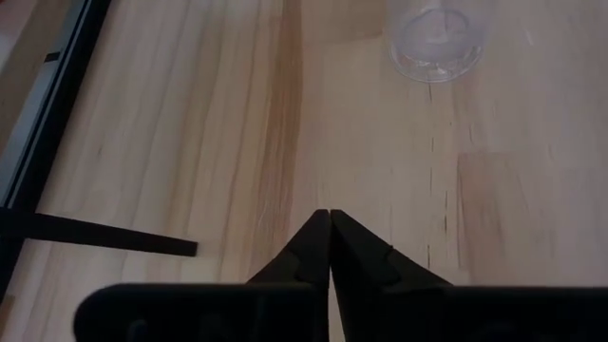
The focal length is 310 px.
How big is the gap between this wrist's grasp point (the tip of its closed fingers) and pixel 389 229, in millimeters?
96

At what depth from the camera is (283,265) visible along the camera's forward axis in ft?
0.215

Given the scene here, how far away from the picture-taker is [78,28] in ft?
1.164

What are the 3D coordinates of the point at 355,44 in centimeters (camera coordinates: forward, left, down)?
(24.8, -4.0, -10.5)

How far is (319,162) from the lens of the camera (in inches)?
8.82

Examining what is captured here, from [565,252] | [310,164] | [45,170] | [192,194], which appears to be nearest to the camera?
[565,252]

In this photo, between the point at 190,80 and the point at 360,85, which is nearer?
the point at 360,85

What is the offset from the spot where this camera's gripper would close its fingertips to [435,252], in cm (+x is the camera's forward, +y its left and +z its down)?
(7.2, -6.7, 2.7)

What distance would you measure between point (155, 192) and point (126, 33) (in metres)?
0.215

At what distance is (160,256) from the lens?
0.790ft

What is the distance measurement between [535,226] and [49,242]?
1.266 feet

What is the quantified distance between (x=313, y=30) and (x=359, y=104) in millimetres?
89

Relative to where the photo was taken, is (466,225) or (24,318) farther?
(24,318)

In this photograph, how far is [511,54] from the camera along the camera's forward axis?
0.206m

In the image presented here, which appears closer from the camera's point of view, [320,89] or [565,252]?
[565,252]

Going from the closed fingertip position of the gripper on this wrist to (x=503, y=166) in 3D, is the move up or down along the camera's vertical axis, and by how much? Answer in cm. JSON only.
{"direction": "up", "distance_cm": 2.3}

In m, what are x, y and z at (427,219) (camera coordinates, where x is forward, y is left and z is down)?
(0.189, -0.075, 0.028)

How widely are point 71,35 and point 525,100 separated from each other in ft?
1.494

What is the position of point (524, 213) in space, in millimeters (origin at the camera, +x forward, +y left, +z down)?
(174, -125, 22)

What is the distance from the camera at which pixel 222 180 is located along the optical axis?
0.804ft

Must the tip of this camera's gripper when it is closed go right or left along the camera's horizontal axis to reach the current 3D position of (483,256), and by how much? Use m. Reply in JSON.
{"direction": "right", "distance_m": 0.090}

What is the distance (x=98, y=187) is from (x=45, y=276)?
8.9 centimetres

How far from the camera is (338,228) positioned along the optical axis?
8.7 cm

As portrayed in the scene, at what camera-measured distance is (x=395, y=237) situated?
191mm

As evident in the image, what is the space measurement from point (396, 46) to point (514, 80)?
0.277ft

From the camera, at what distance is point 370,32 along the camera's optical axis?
0.247 metres

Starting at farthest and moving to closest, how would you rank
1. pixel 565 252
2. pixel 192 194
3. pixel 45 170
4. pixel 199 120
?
pixel 45 170 → pixel 199 120 → pixel 192 194 → pixel 565 252
